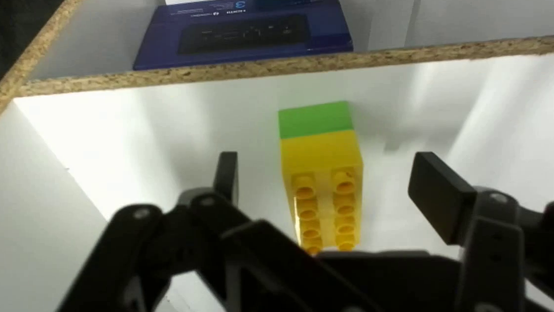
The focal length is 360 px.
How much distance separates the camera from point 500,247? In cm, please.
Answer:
Approximately 9.1 cm.
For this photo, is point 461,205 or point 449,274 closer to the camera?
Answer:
The nearer one is point 449,274.
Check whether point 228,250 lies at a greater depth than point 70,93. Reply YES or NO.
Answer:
NO
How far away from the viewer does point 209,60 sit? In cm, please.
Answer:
It's roughly 28.3 cm from the lens.
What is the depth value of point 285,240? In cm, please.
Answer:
Somewhere near 9.2 cm.
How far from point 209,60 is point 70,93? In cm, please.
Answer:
I get 14.7 cm.
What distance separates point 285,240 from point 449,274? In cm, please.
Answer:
My estimate is 4.0 cm.
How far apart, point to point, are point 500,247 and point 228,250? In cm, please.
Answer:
Straight line: 6.8 cm.
